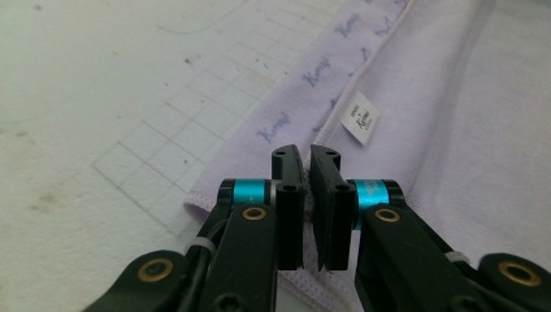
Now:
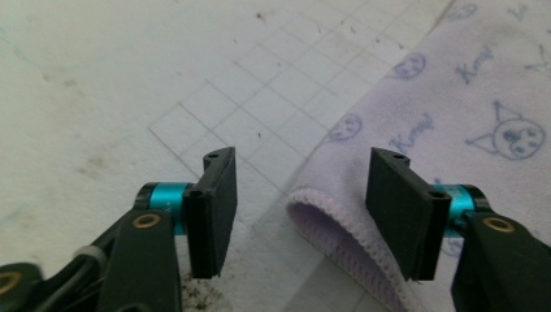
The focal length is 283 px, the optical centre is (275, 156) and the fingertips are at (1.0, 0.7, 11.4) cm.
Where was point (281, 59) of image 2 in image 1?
[205, 96]
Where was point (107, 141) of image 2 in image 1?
[56, 180]
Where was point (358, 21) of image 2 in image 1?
[270, 58]
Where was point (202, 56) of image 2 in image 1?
[138, 100]
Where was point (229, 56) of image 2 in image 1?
[161, 98]
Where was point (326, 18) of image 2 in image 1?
[244, 58]
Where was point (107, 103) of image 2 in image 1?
[55, 148]
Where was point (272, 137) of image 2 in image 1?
[196, 162]
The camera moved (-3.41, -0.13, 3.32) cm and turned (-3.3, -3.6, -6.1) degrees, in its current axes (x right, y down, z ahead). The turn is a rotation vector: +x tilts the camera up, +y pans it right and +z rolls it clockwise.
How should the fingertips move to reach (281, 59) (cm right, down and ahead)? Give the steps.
In image 1: (205, 96)
Lens distortion: small
Corrected for the turn = (205, 96) rotated by (3.3, 3.6, 6.1) degrees = (230, 73)
Disparity in x = 230 - 281 = -51 px
Pixels from centre = 230 - 275 = -45 px
Depth = (focal length * move right - pixels from centre * move ahead) / disparity = (283 * (-3.41) - (-45) * 3.32) / (-51) = (-965.03 - (-149.4)) / (-51) = -815.63 / (-51) = 16.0 cm
Right of the camera = (x - centre x) * depth / focal length = (281 - 275) * 16.0 / 283 = 0.3 cm
Down from the camera = (y - centre y) * depth / focal length = (59 - 156) * 16.0 / 283 = -5.5 cm
From the fingertips = (right, down, depth) - fingertips = (0.3, -5.5, 16.0) - (1.0, 0.7, 11.4) = (-0.7, -6.2, 4.6) cm
Between the fingers? no
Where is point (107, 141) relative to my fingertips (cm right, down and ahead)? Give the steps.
In image 1: (56, 180)
Lens distortion: small
Corrected for the turn = (56, 180) rotated by (3.3, 3.6, 6.1) degrees = (83, 142)
Disparity in x = 83 - 107 = -24 px
Pixels from centre = 83 - 275 = -192 px
Depth = (focal length * move right - pixels from centre * move ahead) / disparity = (283 * (-3.41) - (-192) * 3.32) / (-24) = (-965.03 - (-637.44)) / (-24) = -327.59 / (-24) = 13.6 cm
Right of the camera = (x - centre x) * depth / focal length = (107 - 275) * 13.6 / 283 = -8.1 cm
Down from the camera = (y - centre y) * depth / focal length = (141 - 156) * 13.6 / 283 = -0.7 cm
From the fingertips = (right, down, depth) - fingertips = (-8.1, -0.7, 13.6) - (1.0, 0.7, 11.4) = (-9.1, -1.4, 2.2) cm
Between the fingers? no
